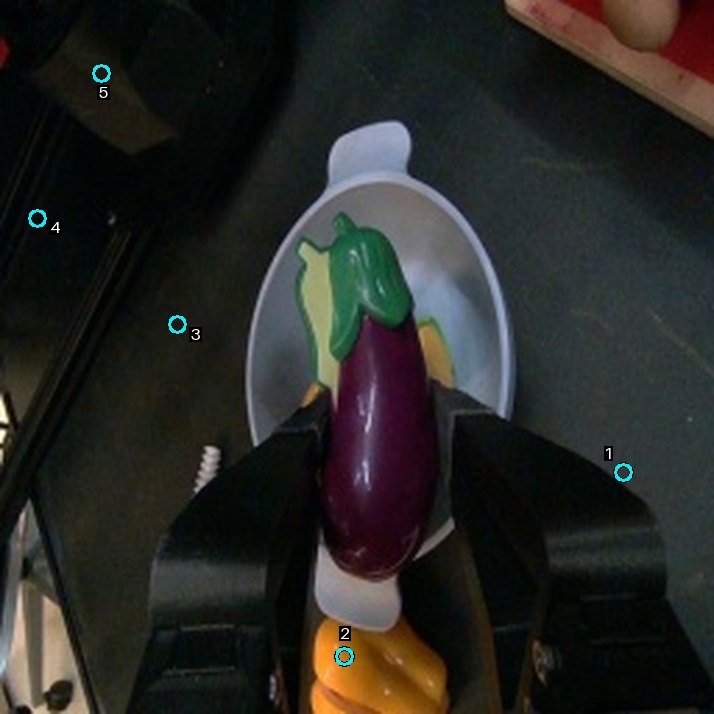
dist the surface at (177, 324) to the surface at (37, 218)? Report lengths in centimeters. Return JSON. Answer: {"value_cm": 24.5}
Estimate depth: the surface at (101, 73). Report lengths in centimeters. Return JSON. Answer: {"value_cm": 24.1}
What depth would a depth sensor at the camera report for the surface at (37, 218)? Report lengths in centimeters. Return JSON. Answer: {"value_cm": 44.2}
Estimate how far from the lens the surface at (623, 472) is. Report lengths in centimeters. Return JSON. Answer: {"value_cm": 17.4}
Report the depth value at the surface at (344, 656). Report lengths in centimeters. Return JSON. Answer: {"value_cm": 18.2}
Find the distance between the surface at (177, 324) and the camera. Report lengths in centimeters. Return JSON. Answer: {"value_cm": 32.1}
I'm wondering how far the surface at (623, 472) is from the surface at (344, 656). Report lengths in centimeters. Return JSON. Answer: {"value_cm": 12.7}
